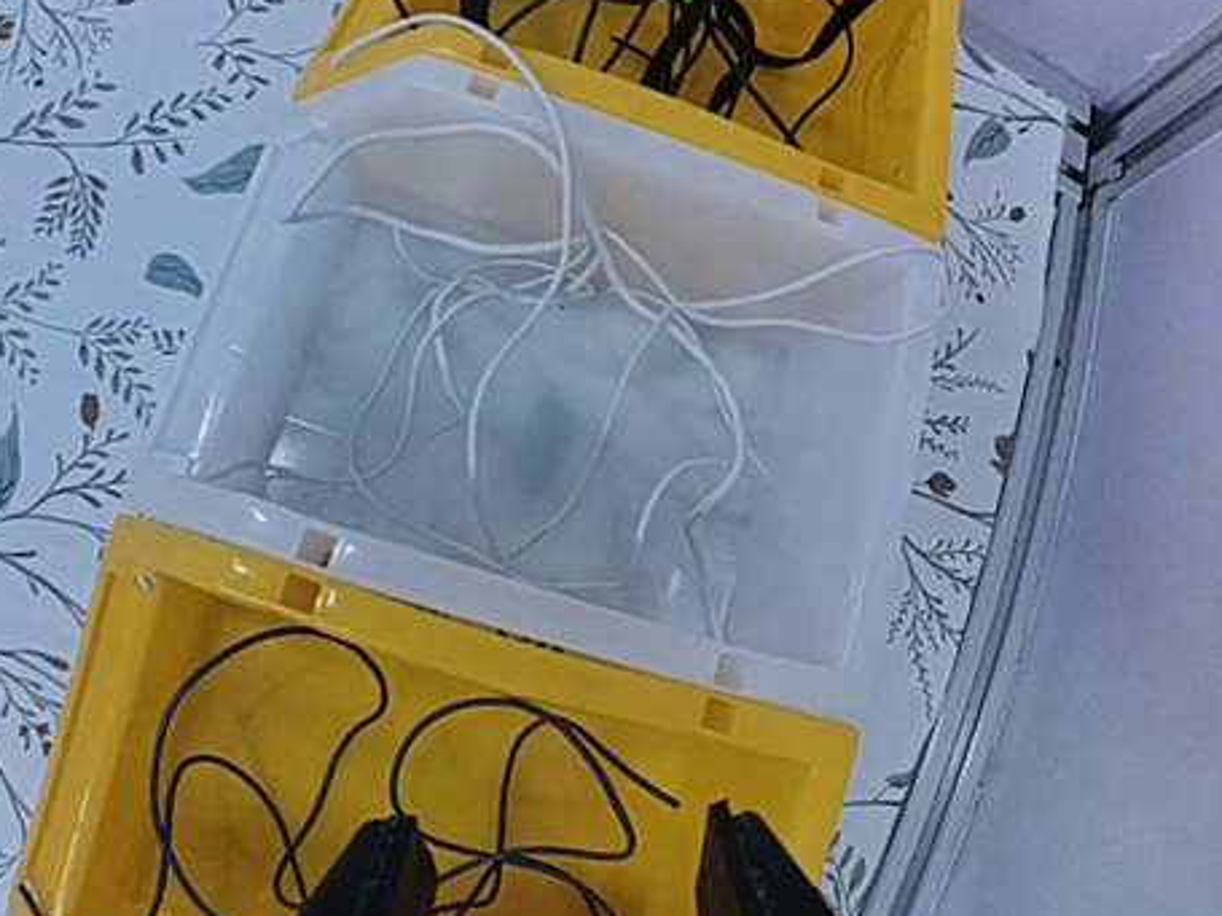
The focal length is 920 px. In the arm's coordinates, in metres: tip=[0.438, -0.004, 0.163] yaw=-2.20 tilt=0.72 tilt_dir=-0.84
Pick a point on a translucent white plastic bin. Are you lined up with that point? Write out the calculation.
Translucent white plastic bin: pixel (699, 202)
Spot straight below the gripper: (456, 720)
Gap right in the image ≈ 0.052 m
Gap up in the image ≈ 0.122 m
Image right, in the arm's axes = (cos(yaw), sin(yaw)) = (cos(-2.20), sin(-2.20)) = (-0.589, -0.808)
Image up, in the arm's axes = (-sin(yaw), cos(yaw)) = (0.808, -0.589)
Move = gap right * image right + gap up * image up = 0.052 * (-0.589, -0.808) + 0.122 * (0.808, -0.589) = (0.068, -0.114) m
Target = tip + move = (0.438, -0.004) + (0.068, -0.114) = (0.506, -0.118) m
Distance to move = sqrt(0.068^2 + (-0.114)^2) = 0.133 m
Lined up (within 0.02 m)? 0.133 >= 0.02, so no
